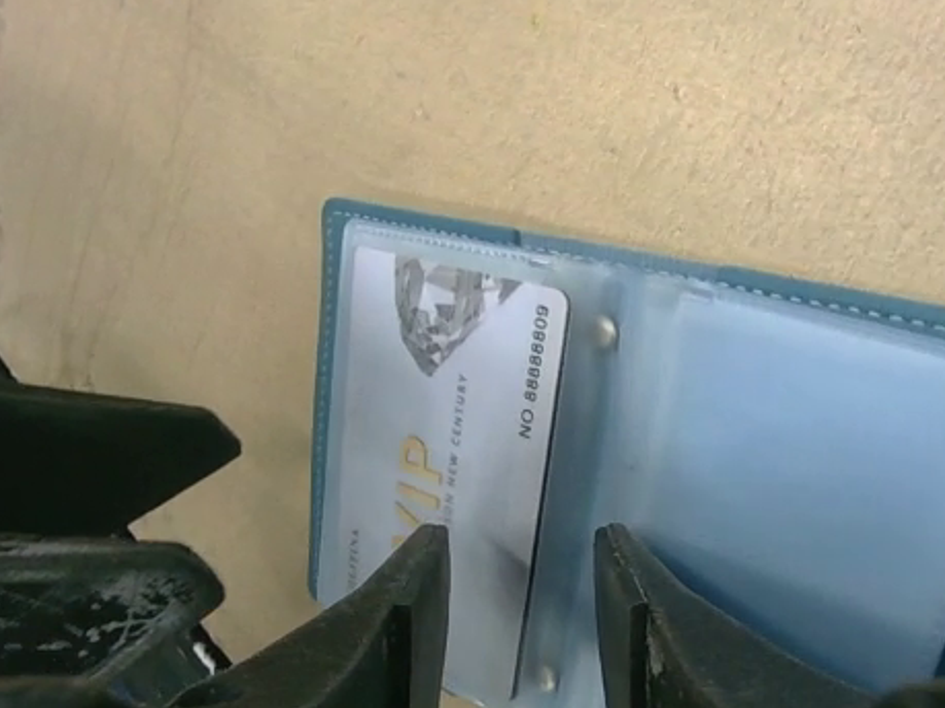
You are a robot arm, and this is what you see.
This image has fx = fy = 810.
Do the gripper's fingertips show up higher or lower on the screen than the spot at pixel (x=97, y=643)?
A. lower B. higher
B
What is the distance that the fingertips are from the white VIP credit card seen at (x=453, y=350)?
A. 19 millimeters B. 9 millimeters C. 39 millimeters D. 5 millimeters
C
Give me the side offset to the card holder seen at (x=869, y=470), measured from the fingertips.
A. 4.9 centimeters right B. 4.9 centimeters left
A
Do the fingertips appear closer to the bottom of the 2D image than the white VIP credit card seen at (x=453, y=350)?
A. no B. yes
B
